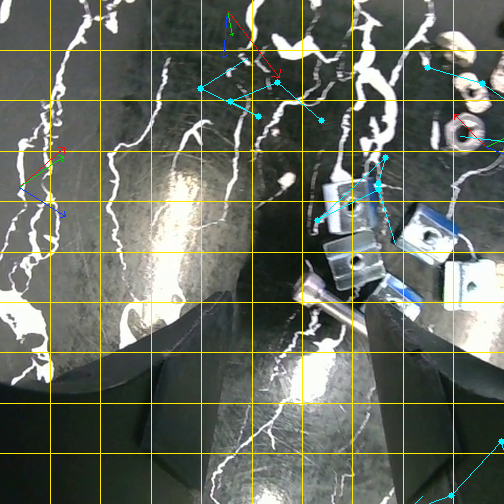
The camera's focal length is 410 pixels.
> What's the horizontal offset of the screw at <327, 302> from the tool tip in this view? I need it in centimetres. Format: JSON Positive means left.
{"left_cm": -1.1}
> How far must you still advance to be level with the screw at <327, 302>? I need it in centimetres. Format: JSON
{"answer_cm": 1.0}
